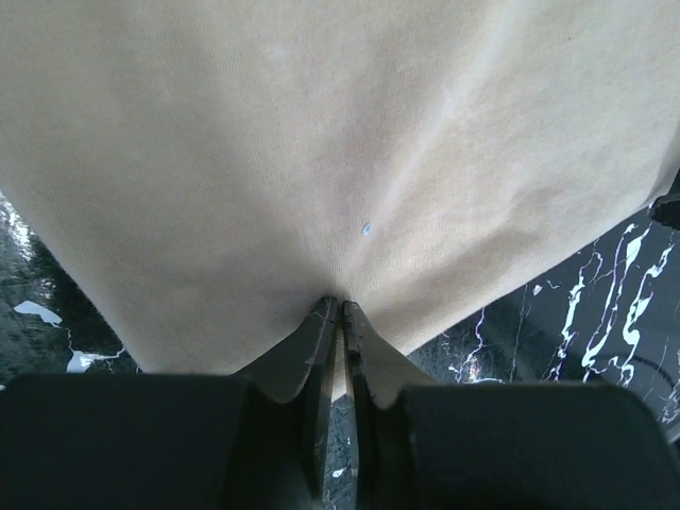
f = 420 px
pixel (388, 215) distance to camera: 139 millimetres
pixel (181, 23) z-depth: 92 millimetres
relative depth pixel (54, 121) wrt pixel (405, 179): -45 millimetres
